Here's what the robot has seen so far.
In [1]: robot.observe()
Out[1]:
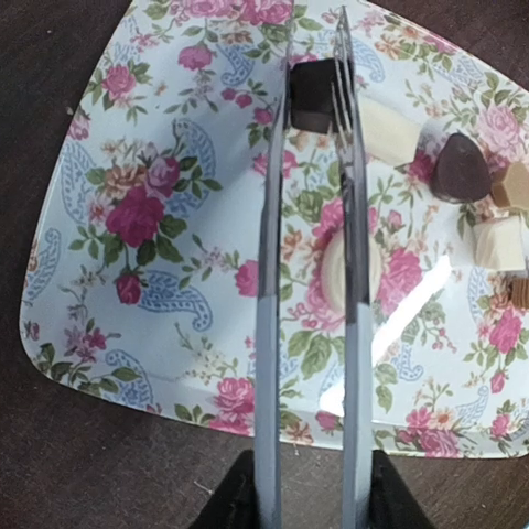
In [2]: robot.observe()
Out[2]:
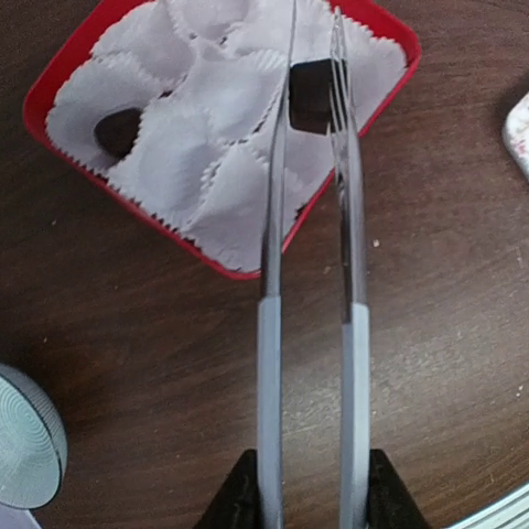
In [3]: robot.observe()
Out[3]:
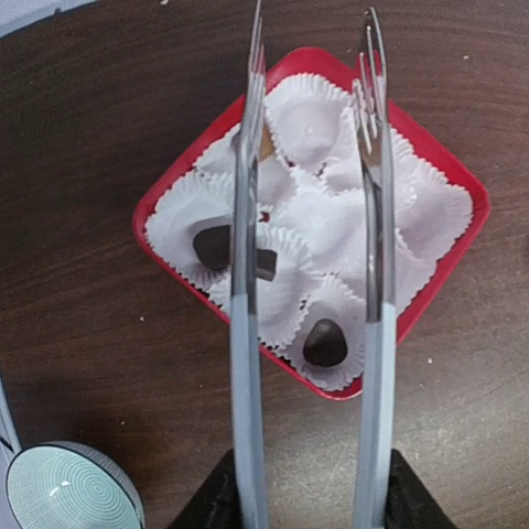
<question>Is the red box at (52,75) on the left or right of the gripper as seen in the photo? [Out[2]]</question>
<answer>Aligning the TCP with the red box at (52,75) requires a shift to the left.</answer>
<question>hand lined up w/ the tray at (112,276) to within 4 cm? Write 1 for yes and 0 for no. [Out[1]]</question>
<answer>0</answer>
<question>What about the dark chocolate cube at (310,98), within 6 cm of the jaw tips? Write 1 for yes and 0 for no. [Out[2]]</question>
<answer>0</answer>
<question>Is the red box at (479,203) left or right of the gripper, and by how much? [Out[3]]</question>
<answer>The sideways correction needed to align the end effector with the red box at (479,203) is 12.4 cm to the right.</answer>
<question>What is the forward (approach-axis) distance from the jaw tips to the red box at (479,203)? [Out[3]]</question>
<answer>Along the gripper's pointing direction, the red box at (479,203) lies ahead of the fingertips by 19.3 cm.</answer>
